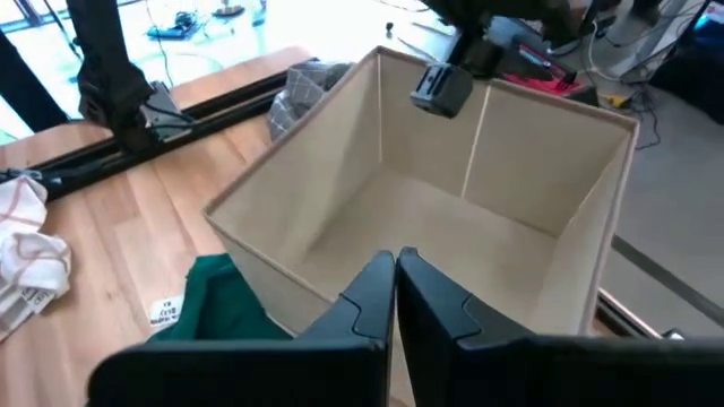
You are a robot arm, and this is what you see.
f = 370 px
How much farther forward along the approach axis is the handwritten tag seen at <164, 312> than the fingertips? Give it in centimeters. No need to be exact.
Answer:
28
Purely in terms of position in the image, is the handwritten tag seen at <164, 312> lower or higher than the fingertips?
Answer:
lower
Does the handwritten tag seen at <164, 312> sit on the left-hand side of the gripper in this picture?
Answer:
yes
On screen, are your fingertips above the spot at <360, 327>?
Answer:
yes
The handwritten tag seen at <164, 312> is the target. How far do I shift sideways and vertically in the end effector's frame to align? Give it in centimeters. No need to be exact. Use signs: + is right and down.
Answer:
[-26, 23]
